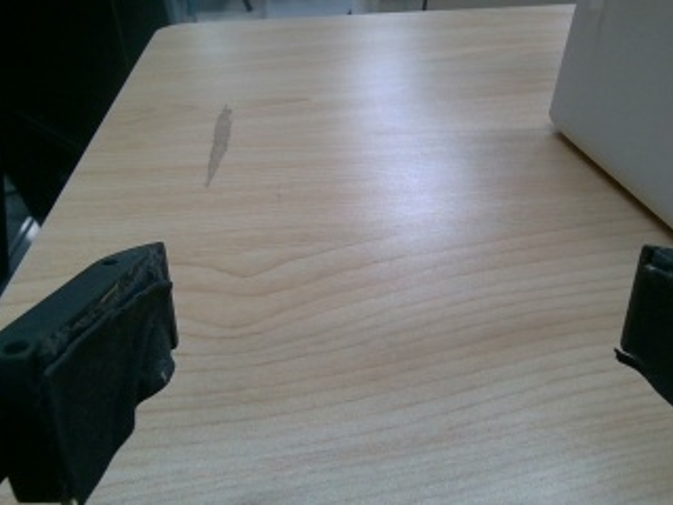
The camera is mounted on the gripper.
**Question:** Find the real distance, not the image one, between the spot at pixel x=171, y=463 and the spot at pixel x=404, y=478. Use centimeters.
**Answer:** 6.3

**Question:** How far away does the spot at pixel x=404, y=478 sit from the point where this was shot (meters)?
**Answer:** 0.119

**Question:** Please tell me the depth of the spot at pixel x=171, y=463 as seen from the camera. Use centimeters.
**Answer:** 12.4

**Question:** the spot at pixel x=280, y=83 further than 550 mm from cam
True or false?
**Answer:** false

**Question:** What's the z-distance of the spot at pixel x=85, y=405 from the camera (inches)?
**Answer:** 2.6

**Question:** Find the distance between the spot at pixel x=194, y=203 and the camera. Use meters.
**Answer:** 0.217

